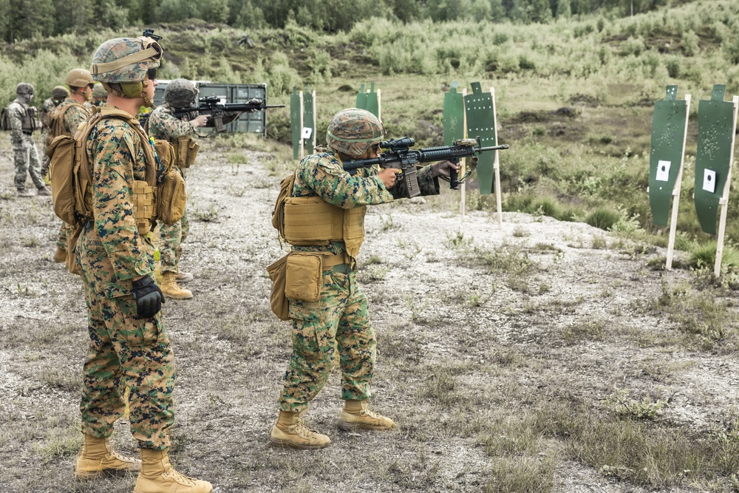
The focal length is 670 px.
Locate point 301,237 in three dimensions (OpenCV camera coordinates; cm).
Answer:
(-36, -5, 362)

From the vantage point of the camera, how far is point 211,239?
8.57 metres

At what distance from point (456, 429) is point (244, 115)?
14.5 m

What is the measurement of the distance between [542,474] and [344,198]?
173cm

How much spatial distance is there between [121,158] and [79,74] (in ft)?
15.5

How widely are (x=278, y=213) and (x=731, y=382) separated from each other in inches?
129

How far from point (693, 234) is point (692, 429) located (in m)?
6.22

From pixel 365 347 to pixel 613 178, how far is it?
32.1 feet

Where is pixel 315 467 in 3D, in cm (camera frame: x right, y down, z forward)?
(-29, 117, 355)

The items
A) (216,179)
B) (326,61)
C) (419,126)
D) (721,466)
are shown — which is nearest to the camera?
(721,466)

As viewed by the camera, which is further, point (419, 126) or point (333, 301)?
point (419, 126)

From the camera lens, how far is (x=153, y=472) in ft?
10.2

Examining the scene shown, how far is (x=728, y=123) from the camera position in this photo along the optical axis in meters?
6.66

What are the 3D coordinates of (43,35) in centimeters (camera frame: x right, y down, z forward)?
(-2024, -1311, 4172)

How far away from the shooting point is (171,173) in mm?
3297

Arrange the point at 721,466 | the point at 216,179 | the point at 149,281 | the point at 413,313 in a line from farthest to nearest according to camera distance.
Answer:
the point at 216,179 → the point at 413,313 → the point at 721,466 → the point at 149,281

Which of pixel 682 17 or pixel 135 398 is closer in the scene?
pixel 135 398

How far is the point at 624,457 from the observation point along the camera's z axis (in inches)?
142

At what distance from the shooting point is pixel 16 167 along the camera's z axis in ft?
35.5

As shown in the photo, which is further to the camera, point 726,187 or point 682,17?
point 682,17

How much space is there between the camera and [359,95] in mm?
11234

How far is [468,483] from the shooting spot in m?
3.41

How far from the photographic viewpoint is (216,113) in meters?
7.34
